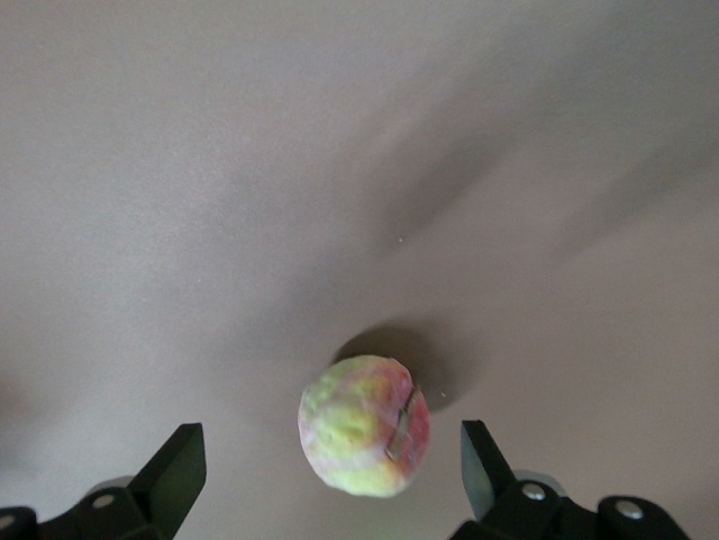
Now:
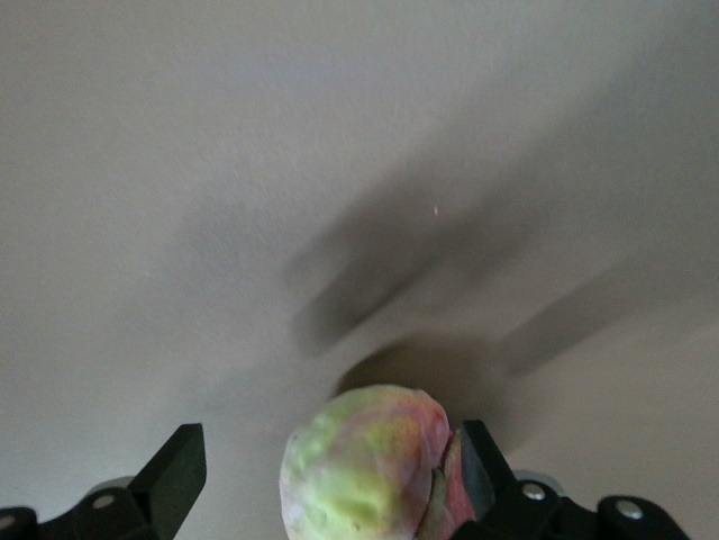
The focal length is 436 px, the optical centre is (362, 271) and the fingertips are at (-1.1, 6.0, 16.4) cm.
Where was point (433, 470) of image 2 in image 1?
[399, 409]
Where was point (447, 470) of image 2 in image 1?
[409, 410]
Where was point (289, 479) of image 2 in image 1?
[305, 417]
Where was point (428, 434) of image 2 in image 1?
[397, 387]
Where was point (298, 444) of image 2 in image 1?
[310, 395]
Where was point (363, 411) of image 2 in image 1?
[353, 371]
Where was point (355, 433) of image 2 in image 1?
[348, 385]
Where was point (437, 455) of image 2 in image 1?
[403, 400]
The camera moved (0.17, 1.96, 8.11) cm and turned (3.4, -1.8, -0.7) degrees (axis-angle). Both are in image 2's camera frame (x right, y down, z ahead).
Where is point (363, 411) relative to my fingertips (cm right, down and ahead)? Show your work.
Same point in image 1: (353, 371)
Lens distortion: small
With the camera's turn undone = (353, 371) rotated by (-3.4, 1.8, 0.7) degrees = (365, 399)
Disparity in y = 399 - 411 = -12 px
Pixels from centre = 399 - 271 = 128 px
Depth = (focal length · move down - pixels from centre · move ahead) / disparity = (436 · 1.96 - 128 · 8.11) / (-12) = (854.56 - 1038.08) / (-12) = -183.52 / (-12) = 15.3 cm
Right of the camera = (x - centre x) · depth / focal length = (363 - 362) · 15.3 / 436 = 0.0 cm
Down from the camera = (y - centre y) · depth / focal length = (411 - 271) · 15.3 / 436 = 4.9 cm
From the fingertips = (right, down, depth) - fingertips = (0.0, 4.9, 15.3) - (-1.1, 6.0, 16.4) = (1.1, -1.1, -1.1) cm
Between the fingers? maybe
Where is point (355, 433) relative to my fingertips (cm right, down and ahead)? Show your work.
Same point in image 1: (348, 385)
Lens distortion: small
With the camera's turn undone = (348, 385) rotated by (-3.4, 1.8, 0.7) degrees = (360, 413)
Disparity in y = 413 - 433 = -20 px
Pixels from centre = 413 - 271 = 142 px
Depth = (focal length · move down - pixels from centre · move ahead) / disparity = (436 · 1.96 - 142 · 8.11) / (-20) = (854.56 - 1151.62) / (-20) = -297.06 / (-20) = 14.9 cm
Right of the camera = (x - centre x) · depth / focal length = (355 - 362) · 14.9 / 436 = -0.2 cm
Down from the camera = (y - centre y) · depth / focal length = (433 - 271) · 14.9 / 436 = 5.5 cm
From the fingertips = (right, down, depth) - fingertips = (-0.2, 5.5, 14.9) - (-1.1, 6.0, 16.4) = (0.9, -0.5, -1.5) cm
Between the fingers? yes
